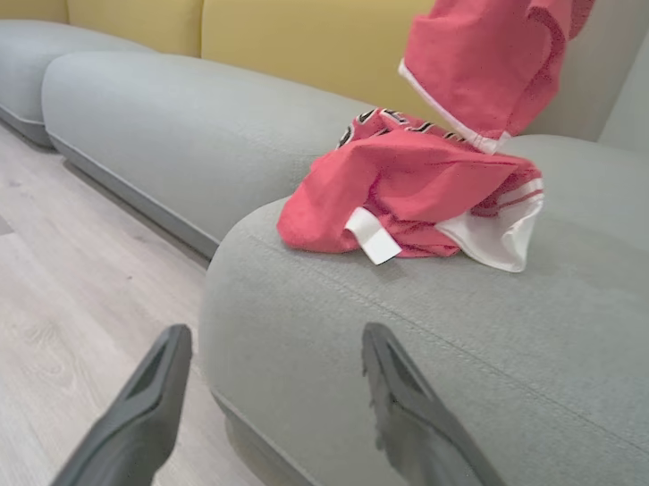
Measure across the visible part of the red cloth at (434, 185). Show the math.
Actual size ≈ 21.5 cm
Edge pixels: (306, 178), (539, 191)
Apparent size = √((539 - 306)² + (191 - 178)²) = 233 px
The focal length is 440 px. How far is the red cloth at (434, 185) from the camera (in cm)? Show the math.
Distance from the camera = focal length × actual size / apparent size = 440 × 21.5 / 233 = 40.6 cm
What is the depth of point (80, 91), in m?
1.258
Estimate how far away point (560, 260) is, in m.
0.438
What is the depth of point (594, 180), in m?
0.734
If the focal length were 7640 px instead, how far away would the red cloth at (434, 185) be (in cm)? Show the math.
Distance from the camera = focal length × actual size / apparent size = 7640 × 21.5 / 233 = 705.0 cm
